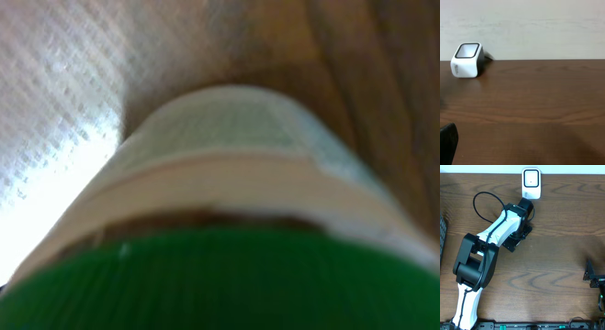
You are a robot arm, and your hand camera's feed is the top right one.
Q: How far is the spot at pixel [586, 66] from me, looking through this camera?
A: 52.0 cm.
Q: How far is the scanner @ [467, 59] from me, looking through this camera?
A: 47.3 cm.
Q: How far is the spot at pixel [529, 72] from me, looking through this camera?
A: 50.6 cm.
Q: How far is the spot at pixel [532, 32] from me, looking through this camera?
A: 53.9 cm.
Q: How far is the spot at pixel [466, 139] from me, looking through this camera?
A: 29.2 cm.
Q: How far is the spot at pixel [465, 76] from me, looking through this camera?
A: 49.4 cm.
